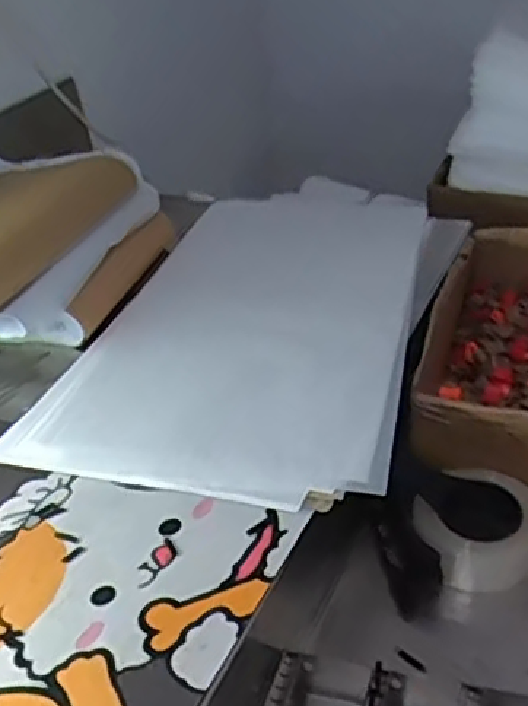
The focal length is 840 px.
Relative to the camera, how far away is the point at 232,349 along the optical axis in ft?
3.232

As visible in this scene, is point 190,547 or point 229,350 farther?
point 229,350

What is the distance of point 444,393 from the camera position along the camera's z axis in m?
1.053

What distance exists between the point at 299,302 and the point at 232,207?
1.234ft

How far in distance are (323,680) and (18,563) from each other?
280 millimetres

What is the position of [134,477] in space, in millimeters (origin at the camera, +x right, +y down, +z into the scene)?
(-120, 116, 779)

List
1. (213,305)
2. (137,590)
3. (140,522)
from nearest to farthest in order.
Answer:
(137,590) < (140,522) < (213,305)

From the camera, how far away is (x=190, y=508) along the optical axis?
74.2cm

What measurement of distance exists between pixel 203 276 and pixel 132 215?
141 millimetres

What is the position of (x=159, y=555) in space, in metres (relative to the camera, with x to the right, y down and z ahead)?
(-0.087, 0.168, 0.690)

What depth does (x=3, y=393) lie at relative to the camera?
97.8 cm

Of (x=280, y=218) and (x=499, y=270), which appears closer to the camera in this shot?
(x=499, y=270)

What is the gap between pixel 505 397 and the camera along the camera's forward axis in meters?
1.053

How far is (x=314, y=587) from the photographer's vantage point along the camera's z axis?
78.6 centimetres

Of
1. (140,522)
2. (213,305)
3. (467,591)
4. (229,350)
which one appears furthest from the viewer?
(213,305)

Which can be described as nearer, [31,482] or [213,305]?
[31,482]

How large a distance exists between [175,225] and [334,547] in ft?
1.964

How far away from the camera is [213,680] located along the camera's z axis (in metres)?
0.583

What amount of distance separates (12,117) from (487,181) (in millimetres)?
750

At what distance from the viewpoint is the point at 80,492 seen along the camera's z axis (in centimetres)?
76.9

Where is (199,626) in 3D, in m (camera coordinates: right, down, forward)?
(-0.049, 0.207, 0.622)

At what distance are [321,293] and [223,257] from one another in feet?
0.695

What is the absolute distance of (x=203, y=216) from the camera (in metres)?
1.338
